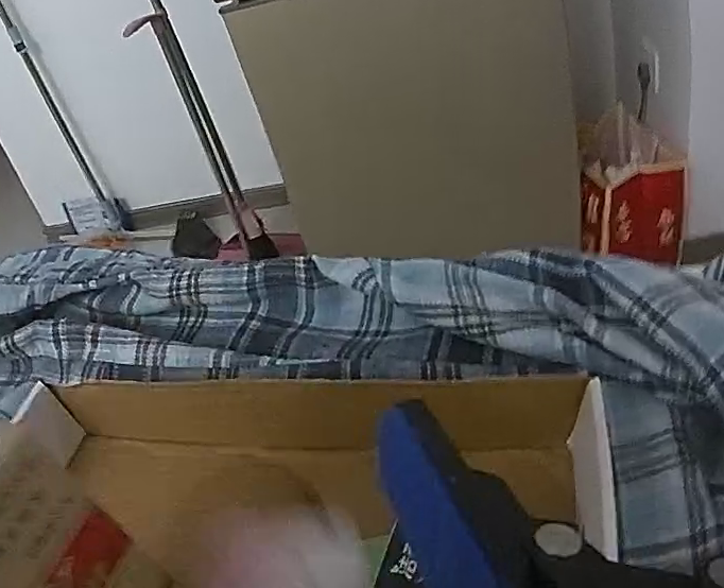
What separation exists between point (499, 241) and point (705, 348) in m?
0.99

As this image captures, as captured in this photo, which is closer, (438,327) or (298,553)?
(298,553)

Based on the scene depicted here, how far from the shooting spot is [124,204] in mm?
1801

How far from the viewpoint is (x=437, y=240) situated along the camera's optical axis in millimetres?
1193

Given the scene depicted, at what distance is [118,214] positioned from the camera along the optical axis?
5.874 ft

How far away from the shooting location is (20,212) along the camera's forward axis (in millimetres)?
2086

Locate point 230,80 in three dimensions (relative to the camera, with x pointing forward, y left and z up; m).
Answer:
(1.521, 0.310, 0.526)

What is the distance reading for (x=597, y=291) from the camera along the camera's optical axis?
10.19 inches

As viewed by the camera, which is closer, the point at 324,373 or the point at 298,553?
the point at 298,553

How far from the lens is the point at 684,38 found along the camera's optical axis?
1.01 metres

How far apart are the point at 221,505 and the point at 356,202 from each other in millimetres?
922

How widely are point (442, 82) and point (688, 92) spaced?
0.50 metres

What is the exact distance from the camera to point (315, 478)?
0.859ft

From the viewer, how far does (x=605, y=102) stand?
1550 mm

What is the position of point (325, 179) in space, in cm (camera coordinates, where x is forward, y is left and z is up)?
(111.6, 6.1, 19.6)

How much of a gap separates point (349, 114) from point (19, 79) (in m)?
1.06

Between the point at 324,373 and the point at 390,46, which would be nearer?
the point at 324,373
